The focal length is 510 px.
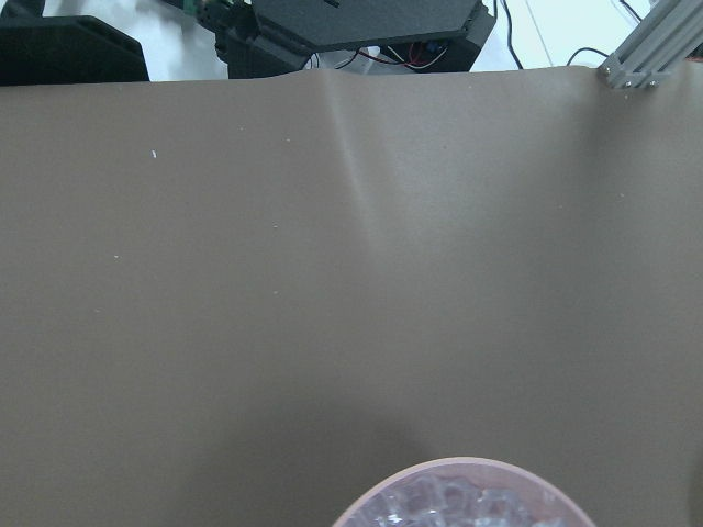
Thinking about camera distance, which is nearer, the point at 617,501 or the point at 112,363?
the point at 112,363

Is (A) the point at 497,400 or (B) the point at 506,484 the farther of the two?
(A) the point at 497,400

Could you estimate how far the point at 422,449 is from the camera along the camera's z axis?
1.247 feet

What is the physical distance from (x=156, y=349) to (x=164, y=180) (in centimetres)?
13.8

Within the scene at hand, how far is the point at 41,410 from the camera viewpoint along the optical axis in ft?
1.106

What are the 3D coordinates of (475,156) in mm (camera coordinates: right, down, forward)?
(117, -104, 485)

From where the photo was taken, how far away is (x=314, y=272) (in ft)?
1.351

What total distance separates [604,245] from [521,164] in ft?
0.357

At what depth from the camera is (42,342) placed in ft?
1.156

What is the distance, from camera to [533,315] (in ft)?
1.436

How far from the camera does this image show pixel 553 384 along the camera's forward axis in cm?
41.9

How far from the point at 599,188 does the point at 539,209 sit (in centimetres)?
7.5

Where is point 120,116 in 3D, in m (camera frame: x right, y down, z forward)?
(-0.193, -0.125, 0.424)

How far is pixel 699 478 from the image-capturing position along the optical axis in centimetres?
41.6

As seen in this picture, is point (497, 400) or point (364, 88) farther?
point (364, 88)

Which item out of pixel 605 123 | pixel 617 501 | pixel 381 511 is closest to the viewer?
pixel 381 511

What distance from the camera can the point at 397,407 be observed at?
1.270ft

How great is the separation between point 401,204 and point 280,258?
119 mm

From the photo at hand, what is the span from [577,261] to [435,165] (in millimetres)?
156

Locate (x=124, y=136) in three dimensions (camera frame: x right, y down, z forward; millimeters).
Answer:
(-187, -107, 420)

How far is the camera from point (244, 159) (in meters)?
0.434

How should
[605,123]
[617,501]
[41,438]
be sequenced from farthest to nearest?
[605,123], [617,501], [41,438]

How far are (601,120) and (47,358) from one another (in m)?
0.548
